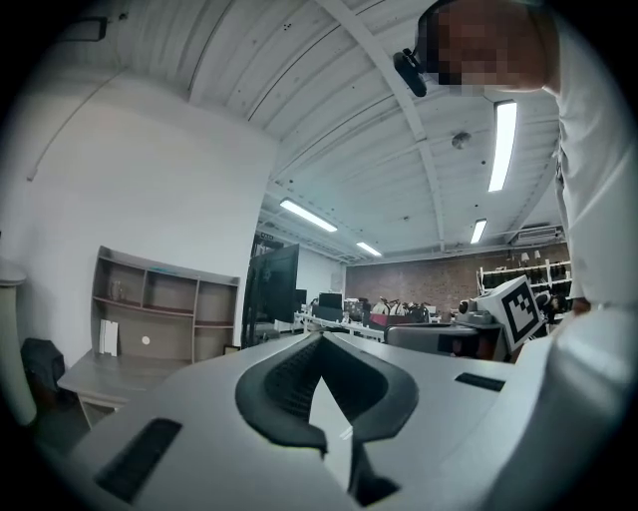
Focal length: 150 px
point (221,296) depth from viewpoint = 94 centimeters
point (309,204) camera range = 275 centimeters
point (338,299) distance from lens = 281 centimeters
